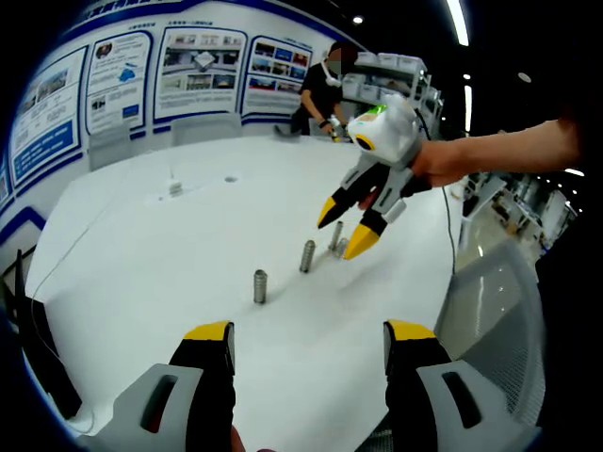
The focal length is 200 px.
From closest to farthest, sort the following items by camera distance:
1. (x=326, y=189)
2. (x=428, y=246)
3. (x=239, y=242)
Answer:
(x=239, y=242) < (x=428, y=246) < (x=326, y=189)

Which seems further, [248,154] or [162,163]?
[248,154]

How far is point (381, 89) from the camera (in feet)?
6.539

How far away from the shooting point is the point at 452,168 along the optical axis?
201 mm

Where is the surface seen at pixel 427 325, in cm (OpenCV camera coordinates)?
(19.2, 14.9, 24.8)

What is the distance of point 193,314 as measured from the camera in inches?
8.29

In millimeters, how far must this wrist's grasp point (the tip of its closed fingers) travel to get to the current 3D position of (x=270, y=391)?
124

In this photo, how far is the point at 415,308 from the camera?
10.84 inches

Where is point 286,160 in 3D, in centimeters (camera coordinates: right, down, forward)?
(-7.6, -28.3, 76.7)

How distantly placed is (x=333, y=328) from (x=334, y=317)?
0.65 inches

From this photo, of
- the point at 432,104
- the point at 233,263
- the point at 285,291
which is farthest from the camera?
the point at 432,104

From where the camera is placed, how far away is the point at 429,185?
0.248 m

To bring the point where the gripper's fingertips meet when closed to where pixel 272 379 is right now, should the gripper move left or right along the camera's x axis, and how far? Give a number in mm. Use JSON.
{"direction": "left", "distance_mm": 39}

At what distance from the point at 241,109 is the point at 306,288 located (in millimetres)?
2355

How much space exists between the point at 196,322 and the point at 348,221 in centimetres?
36.9

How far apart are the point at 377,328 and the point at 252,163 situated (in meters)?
0.650

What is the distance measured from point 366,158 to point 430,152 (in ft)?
0.301

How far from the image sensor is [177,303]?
0.706 ft

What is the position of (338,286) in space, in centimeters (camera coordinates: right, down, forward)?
(5.0, 8.6, 29.6)

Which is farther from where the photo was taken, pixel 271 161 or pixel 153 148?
pixel 153 148

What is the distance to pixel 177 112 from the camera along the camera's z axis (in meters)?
1.436

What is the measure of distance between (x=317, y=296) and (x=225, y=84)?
2.311 meters

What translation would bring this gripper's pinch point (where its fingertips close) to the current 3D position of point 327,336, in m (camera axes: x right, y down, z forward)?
(0.023, 0.074, 0.109)

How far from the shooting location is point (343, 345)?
0.217m

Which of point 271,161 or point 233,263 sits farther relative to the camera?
point 271,161

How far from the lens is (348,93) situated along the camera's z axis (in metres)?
2.290

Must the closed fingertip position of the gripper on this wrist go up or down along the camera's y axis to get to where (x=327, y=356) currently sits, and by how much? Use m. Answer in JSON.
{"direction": "down", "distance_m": 0.090}
